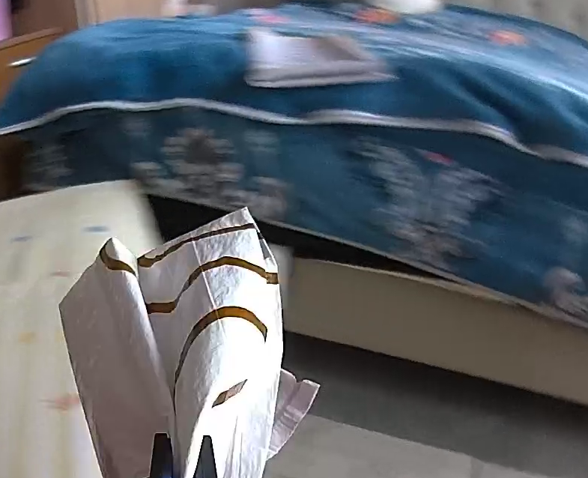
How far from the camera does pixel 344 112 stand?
51.0cm

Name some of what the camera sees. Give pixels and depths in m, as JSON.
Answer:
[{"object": "wrapper", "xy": [198, 338], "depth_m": 0.115}, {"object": "bed", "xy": [401, 143], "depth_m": 0.521}]

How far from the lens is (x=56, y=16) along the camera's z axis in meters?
1.374

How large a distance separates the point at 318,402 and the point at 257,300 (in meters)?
0.701

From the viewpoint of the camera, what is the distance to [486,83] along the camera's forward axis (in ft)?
1.617

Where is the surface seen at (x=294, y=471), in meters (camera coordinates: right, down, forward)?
(0.012, 0.353, 0.650)

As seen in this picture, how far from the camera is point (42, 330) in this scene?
0.295m

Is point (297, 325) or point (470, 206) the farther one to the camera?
point (297, 325)

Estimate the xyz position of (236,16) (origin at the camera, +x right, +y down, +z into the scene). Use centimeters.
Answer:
(-11.7, -59.9, 113.3)

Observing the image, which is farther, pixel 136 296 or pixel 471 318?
pixel 471 318

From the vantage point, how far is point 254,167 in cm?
58.3

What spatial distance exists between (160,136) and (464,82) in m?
0.389

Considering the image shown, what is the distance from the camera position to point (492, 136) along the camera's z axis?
19.12 inches

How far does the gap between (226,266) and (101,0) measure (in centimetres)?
171.5

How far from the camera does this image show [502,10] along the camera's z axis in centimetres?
193.2

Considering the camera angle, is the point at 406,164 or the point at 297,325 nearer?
the point at 406,164

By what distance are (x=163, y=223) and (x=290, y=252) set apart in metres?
0.195

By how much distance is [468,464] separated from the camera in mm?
687
